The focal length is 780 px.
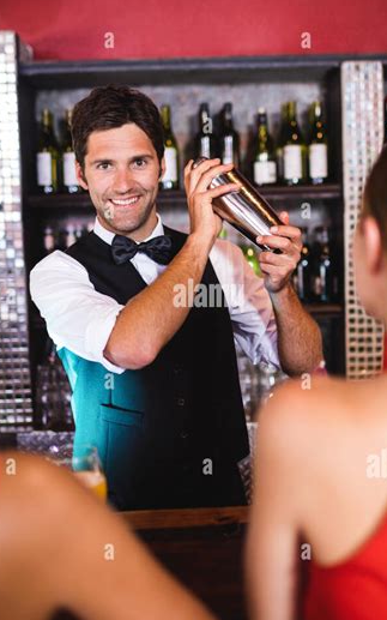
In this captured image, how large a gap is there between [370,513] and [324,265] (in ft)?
8.85

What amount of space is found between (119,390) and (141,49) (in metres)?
2.15

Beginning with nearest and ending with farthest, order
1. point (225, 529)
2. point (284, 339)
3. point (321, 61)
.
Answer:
point (225, 529), point (284, 339), point (321, 61)

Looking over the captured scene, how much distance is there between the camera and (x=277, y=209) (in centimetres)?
348

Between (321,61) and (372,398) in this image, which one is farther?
(321,61)

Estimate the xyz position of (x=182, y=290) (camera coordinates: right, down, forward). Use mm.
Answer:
(-23, -40, 1643)

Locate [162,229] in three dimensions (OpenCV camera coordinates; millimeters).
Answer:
(-85, -219, 2140)

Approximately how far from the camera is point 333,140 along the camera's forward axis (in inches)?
131

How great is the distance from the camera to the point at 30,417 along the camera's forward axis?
10.6 feet

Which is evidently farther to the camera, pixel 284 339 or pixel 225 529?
pixel 284 339

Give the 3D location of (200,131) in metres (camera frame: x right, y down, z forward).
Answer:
(0.03, -0.78, 3.44)

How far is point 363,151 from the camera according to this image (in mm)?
3172

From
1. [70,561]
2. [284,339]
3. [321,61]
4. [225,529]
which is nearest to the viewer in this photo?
[70,561]

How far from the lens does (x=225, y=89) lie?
11.4ft

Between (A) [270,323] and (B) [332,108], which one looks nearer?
(A) [270,323]

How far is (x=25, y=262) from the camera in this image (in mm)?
3193

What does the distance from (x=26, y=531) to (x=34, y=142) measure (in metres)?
2.89

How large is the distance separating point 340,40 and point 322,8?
0.53 feet

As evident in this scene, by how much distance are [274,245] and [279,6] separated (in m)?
2.24

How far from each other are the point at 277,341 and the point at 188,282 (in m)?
0.41

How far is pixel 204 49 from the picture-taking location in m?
3.56

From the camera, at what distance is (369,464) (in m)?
0.81

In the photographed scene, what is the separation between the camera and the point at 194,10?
3.55 metres
